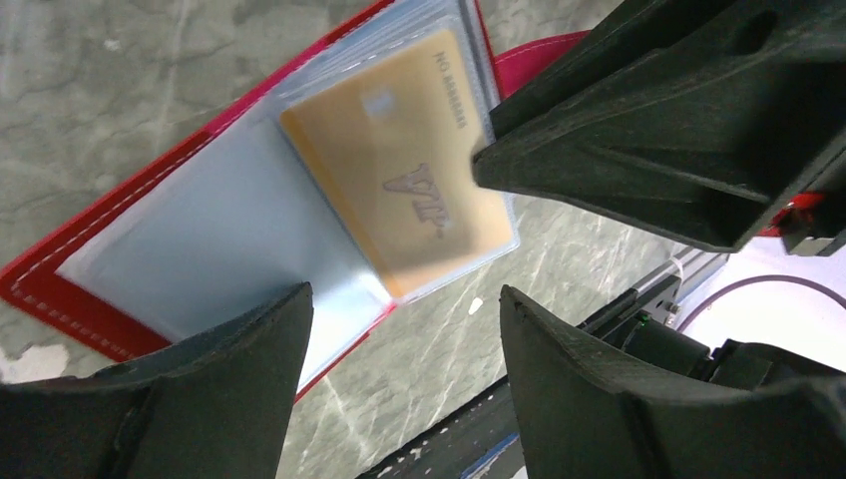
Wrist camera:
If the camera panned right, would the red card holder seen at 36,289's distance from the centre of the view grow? yes
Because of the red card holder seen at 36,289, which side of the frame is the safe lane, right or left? right
